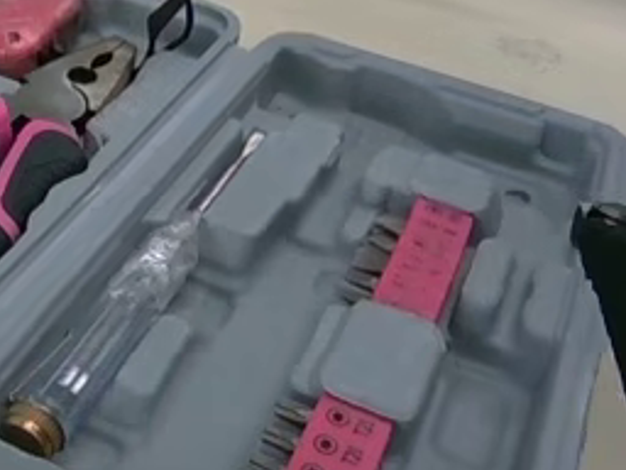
depth of the open grey plastic tool case seen at (524, 172) (meters) = 0.300
the spot at pixel (250, 277)-to-spot at pixel (610, 197) depth gap (meters) = 0.036
shallower of the spot at pixel (3, 182) and the spot at pixel (216, 94) = spot at pixel (3, 182)
the spot at pixel (500, 299) camera range (meters) = 0.243
the spot at pixel (416, 91) depth (from camera) (meters) = 0.308
the spot at pixel (346, 219) z distance from camera (meters) = 0.262
real distance the spot at pixel (250, 277) to the open grey plastic tool case seen at (524, 172) (meters) = 0.104
